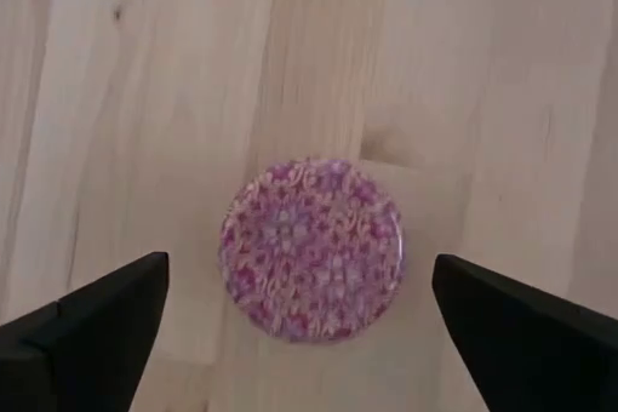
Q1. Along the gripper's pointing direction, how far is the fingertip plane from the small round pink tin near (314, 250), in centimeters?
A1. roughly 1.5 cm

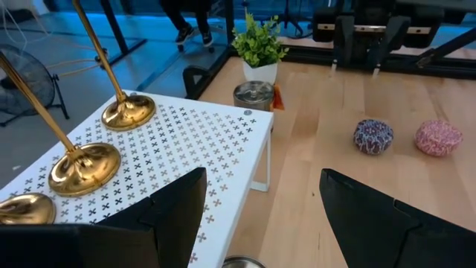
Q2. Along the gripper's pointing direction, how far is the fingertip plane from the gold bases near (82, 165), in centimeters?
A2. roughly 11.2 cm

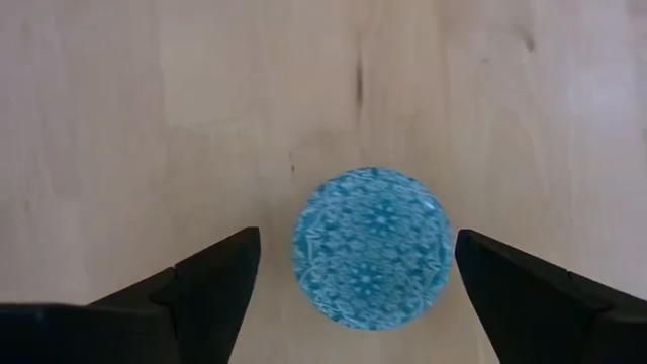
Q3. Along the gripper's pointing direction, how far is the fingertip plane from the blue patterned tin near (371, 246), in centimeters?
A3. roughly 1.6 cm

